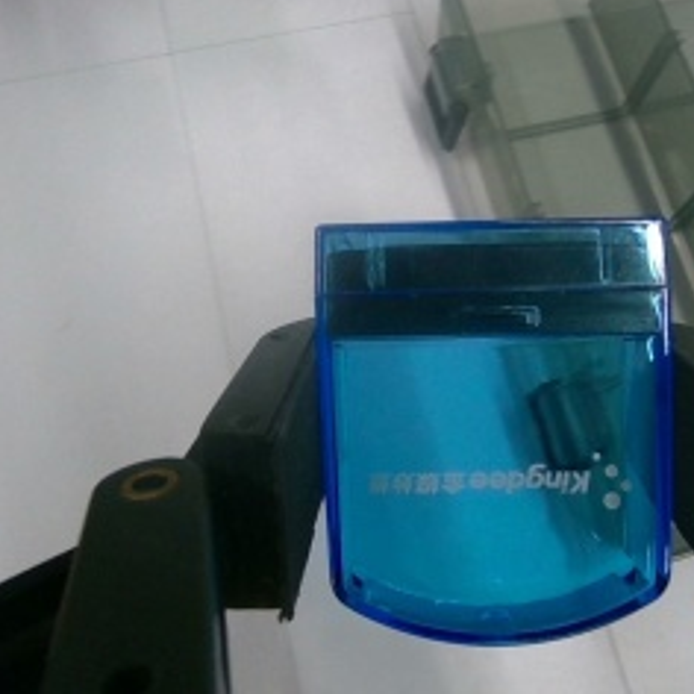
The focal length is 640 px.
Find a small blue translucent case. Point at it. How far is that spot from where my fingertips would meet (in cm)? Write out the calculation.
Where the fingertips would meet: pixel (475, 377), depth ≈ 11.2 cm
Small blue translucent case: pixel (492, 322), depth ≈ 8.2 cm
Forward = object depth - fingertip depth = 8.2 - 11.2 = -3.0 cm
Right of the fingertips ≈ 0.0 cm
Down from the fingertips ≈ -0.9 cm
Distance = √(forward² + right² + down²) = √((-3.0)² + 0.0² + (-0.9)²) = 3.1 cm
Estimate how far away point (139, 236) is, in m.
0.214
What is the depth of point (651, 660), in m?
0.188
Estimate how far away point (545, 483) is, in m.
0.080
